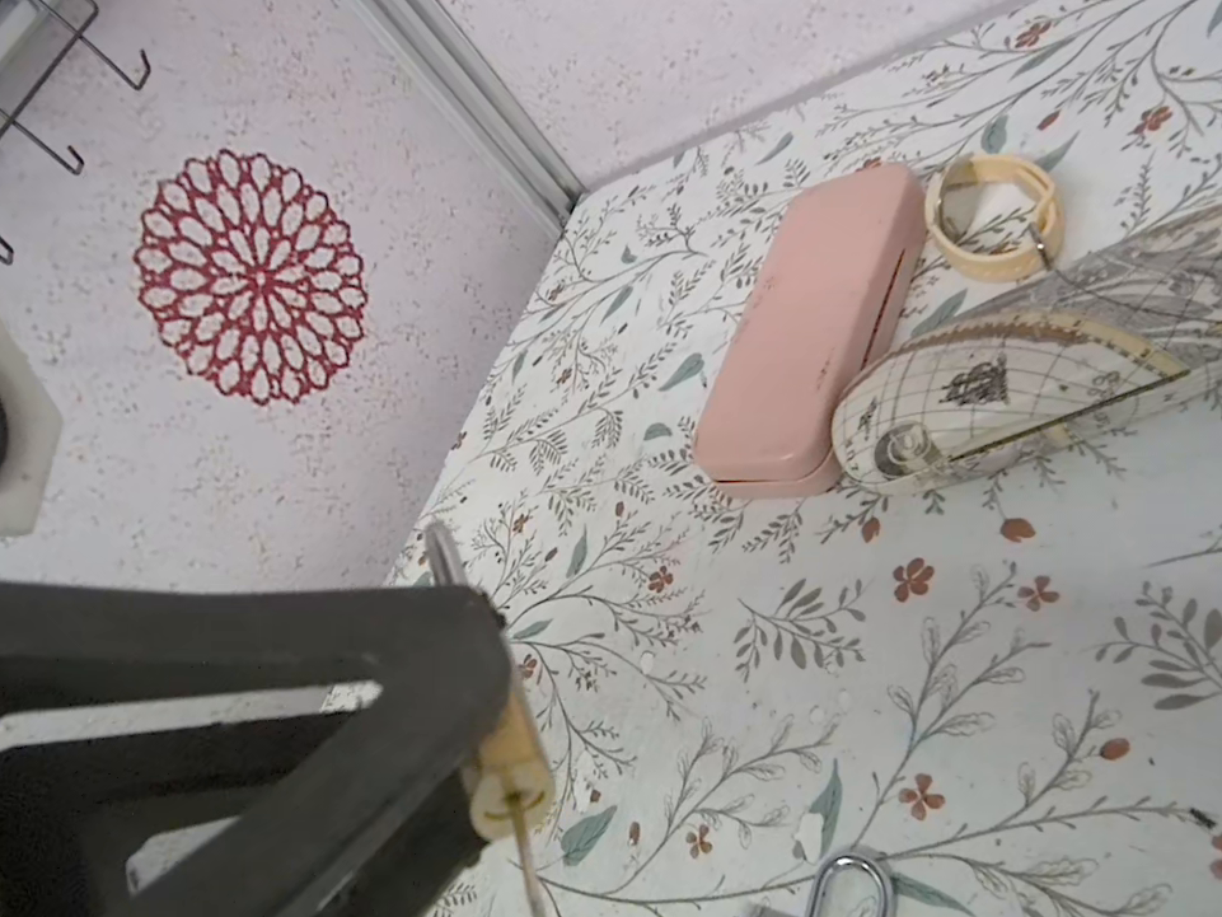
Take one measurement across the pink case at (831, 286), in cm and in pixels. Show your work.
Real span ≈ 17.0 cm
Endpoints: (749, 497), (880, 162)
Span in pixels = √((880 - 749)² + (497 - 162)²) = 360 px
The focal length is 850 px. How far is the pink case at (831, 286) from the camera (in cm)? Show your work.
Distance from the camera = focal length · real span / span in pixels = 850 · 17.0 / 360 = 40.1 cm
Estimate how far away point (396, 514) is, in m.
0.71
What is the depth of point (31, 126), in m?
0.53
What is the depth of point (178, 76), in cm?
59.2
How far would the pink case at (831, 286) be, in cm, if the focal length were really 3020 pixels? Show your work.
Distance from the camera = focal length · real span / span in pixels = 3020 · 17.0 / 360 = 142.6 cm
